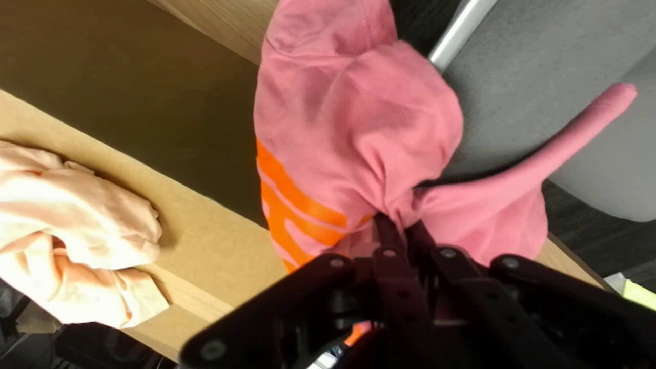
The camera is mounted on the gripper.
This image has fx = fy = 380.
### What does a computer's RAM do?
It temporarily stores the data and programs the computer is currently using.

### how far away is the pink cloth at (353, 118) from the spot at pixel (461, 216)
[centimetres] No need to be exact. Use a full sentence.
The distance of the spot at pixel (461, 216) from the pink cloth at (353, 118) is about 7 centimeters.

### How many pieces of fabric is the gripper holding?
The gripper is holding one piece of fabric.

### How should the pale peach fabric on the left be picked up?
Pinch a raised fold and lift gently.

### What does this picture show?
A black gripper is holding a bunched-up pink garment with orange markings, next to a cardboard box with a pale peach cloth lying on it.

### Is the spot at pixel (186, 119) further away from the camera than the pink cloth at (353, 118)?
Yes

